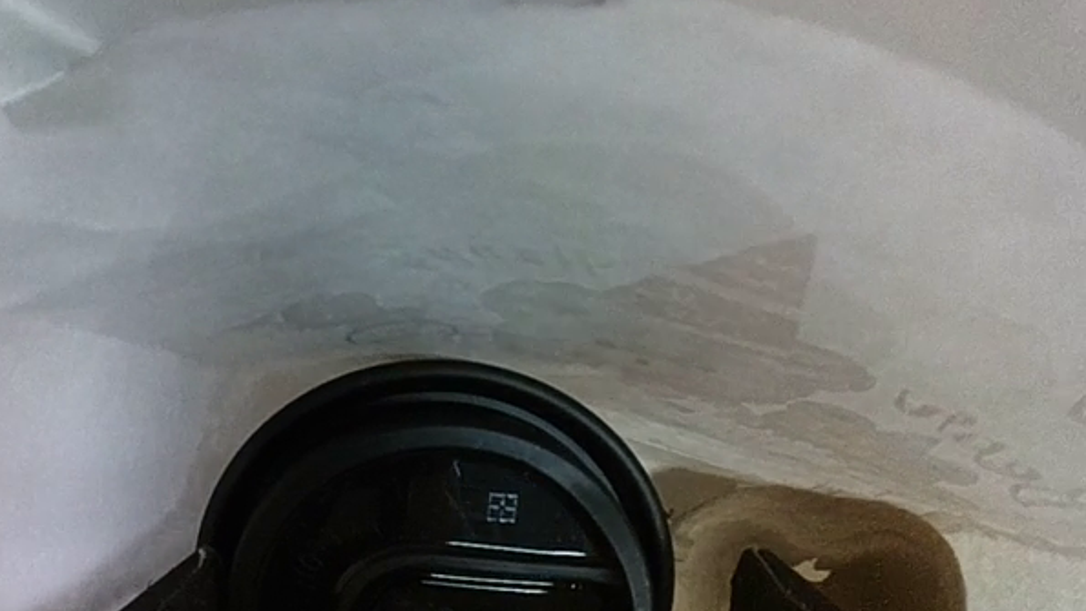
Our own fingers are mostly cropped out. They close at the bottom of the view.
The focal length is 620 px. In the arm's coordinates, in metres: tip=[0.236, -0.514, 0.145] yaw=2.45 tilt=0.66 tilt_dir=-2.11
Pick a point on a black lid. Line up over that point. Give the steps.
Black lid: at (440, 538)
Going straight down, the gripper lands at: (488, 584)
Error right in the image ≈ -0.008 m
Error up in the image ≈ 0.009 m
Image right, in the arm's axes = (cos(yaw), sin(yaw)) = (cos(2.45), sin(2.45)) = (-0.770, 0.638)
Image up, in the arm's axes = (-sin(yaw), cos(yaw)) = (-0.638, -0.770)
Move = error right × image right + error up × image up = -0.008 × (-0.770, 0.638) + 0.009 × (-0.638, -0.770) = (0.000, -0.012) m
New position = tip + move = (0.236, -0.514) + (0.000, -0.012) = (0.236, -0.526) m
Length of the move = √(0.000² + (-0.012)²) = 0.012 m
Lined up before the move (within 0.02 m)? 0.012 < 0.02, so yes
